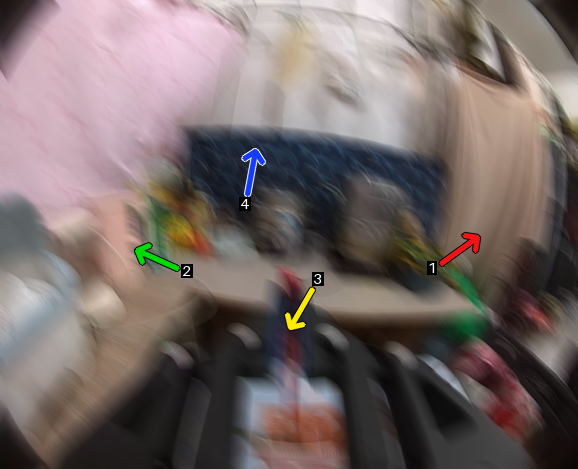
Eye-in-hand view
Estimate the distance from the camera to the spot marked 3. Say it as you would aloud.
Five inches
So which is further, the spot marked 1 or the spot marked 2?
The spot marked 1
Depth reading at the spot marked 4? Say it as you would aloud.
Forty-one inches
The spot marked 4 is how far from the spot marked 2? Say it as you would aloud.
Twenty-eight inches
